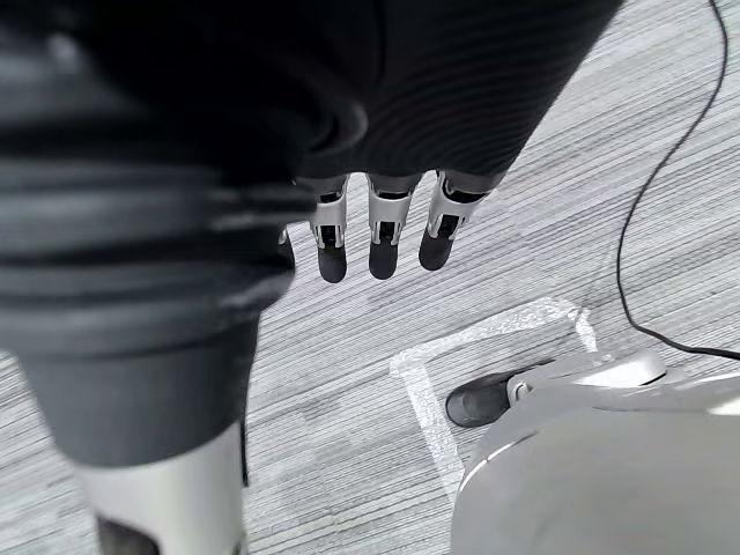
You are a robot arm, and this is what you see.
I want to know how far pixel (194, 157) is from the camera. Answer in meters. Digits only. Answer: 0.042
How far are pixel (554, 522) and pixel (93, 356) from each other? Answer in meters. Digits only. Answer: 0.183
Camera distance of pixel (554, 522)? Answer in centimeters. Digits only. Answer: 15.1
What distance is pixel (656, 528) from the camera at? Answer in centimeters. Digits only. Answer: 12.8
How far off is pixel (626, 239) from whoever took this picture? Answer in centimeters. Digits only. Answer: 52.9
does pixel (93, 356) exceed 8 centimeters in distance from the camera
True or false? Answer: False
